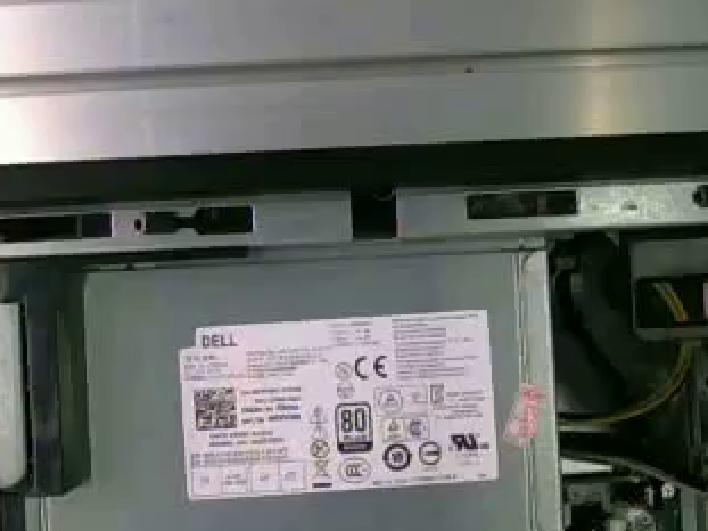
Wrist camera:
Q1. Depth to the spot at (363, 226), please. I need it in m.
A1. 0.219

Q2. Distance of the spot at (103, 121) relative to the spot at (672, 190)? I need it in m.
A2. 0.243

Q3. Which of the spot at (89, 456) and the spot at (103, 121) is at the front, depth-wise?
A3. spot at (89, 456)

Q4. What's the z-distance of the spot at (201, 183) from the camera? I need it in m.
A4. 0.214

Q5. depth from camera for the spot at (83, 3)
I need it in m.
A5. 0.383

